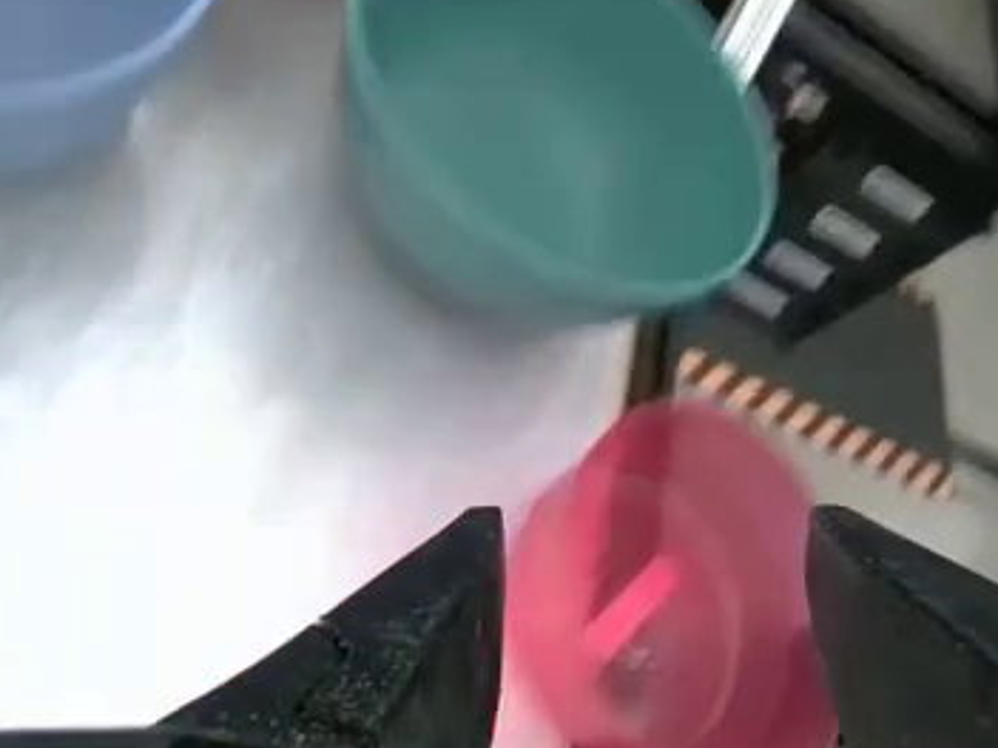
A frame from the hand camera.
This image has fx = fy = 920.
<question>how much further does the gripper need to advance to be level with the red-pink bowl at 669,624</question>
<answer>around 174 mm</answer>
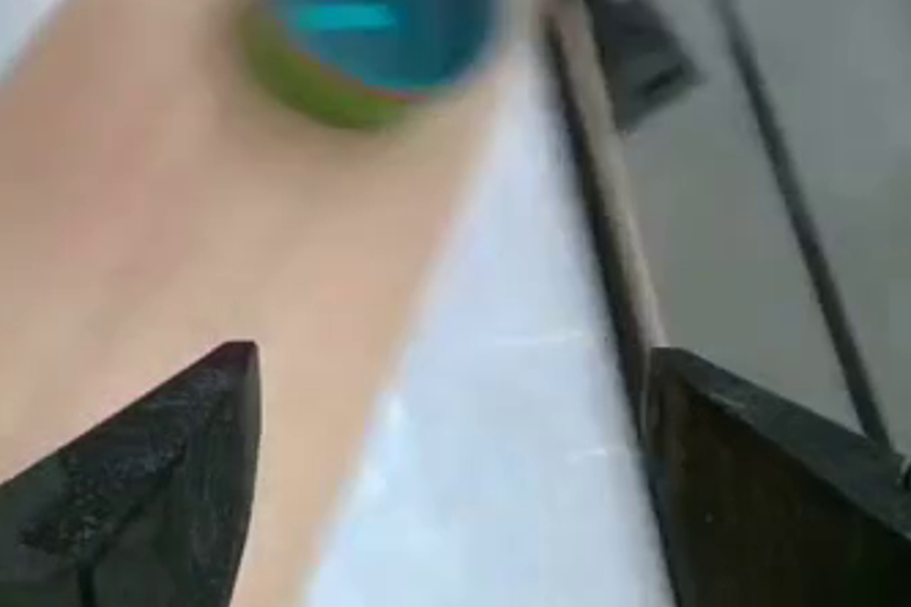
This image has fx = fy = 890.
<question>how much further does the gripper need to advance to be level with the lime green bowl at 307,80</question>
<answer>around 284 mm</answer>
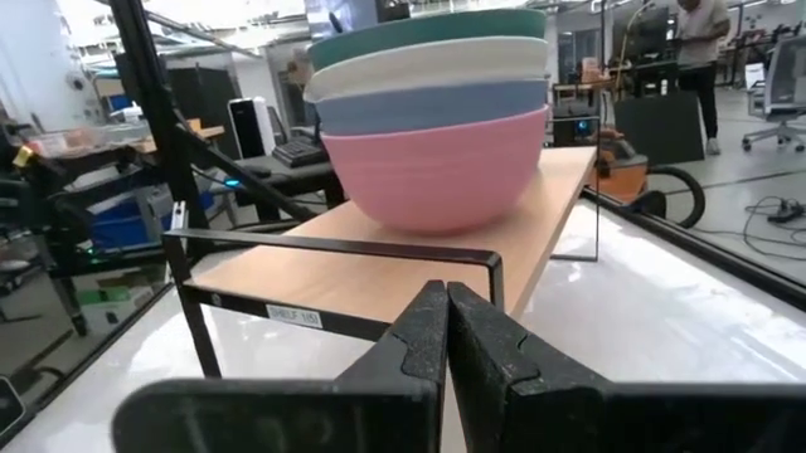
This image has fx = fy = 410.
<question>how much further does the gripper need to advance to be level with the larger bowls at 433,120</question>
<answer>around 129 mm</answer>
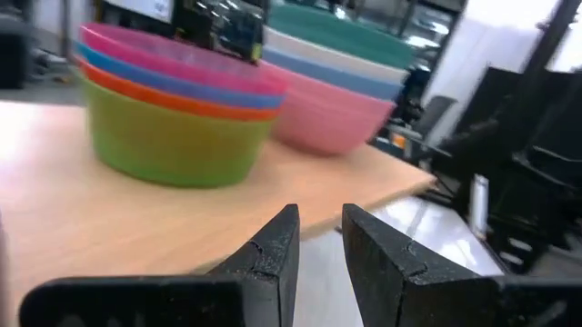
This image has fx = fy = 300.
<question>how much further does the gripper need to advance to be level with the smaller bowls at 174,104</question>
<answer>around 45 mm</answer>
